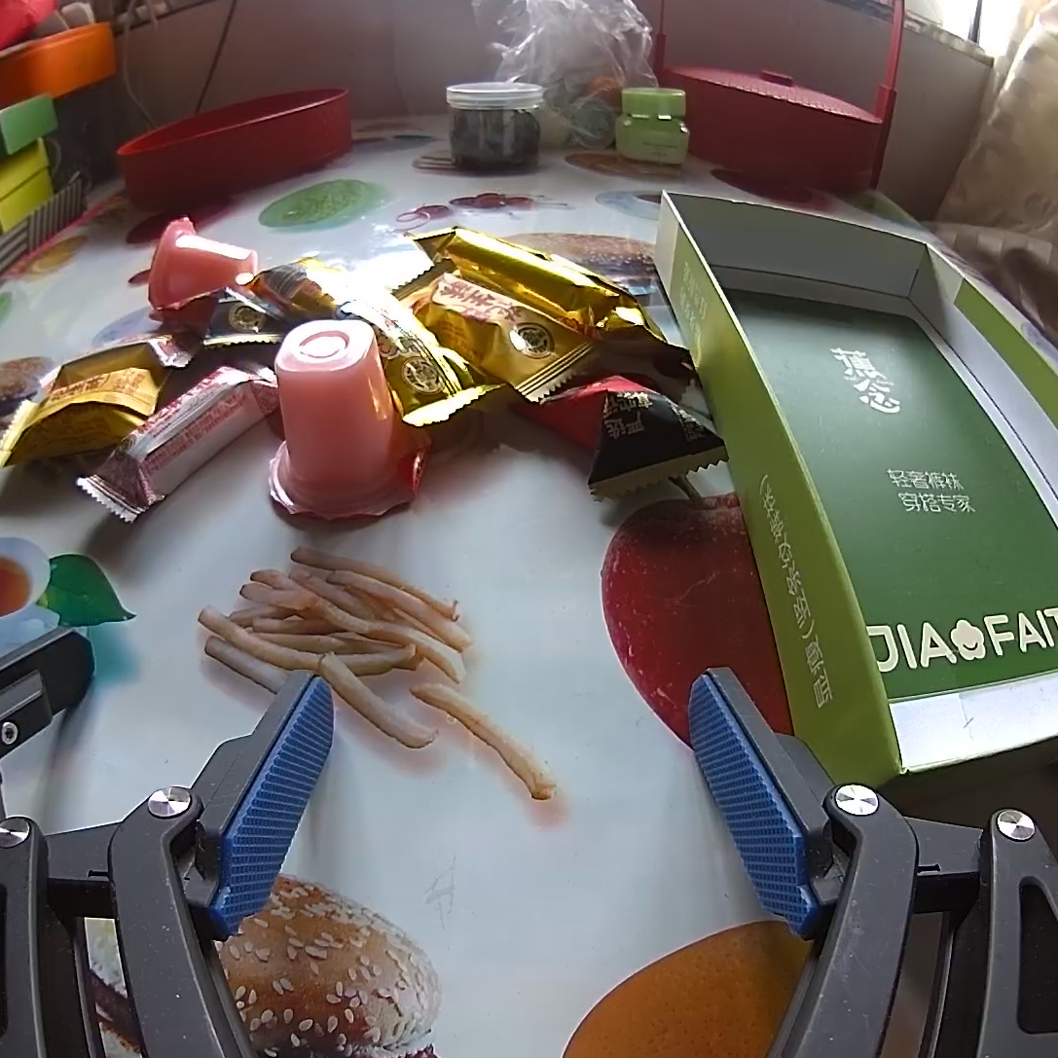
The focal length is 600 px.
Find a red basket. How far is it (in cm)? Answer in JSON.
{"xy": [252, 143], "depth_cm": 34.9}
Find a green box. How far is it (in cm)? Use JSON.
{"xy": [976, 587], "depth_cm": 13.4}
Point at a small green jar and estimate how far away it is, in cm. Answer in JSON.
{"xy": [652, 134], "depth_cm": 36.1}
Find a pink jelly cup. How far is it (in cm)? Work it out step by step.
Position in the image: (349, 459)
Endpoints: (343, 517), (354, 321)
Span in the image = √((354 - 343)² + (517 - 321)²) = 196 px
Real span ≈ 5.2 cm
Depth = focal length · real span / span in the image = 600 · 5.2 / 196 = 15.9 cm
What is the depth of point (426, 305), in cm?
19.8
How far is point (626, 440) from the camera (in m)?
0.155
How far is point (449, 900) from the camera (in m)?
0.095
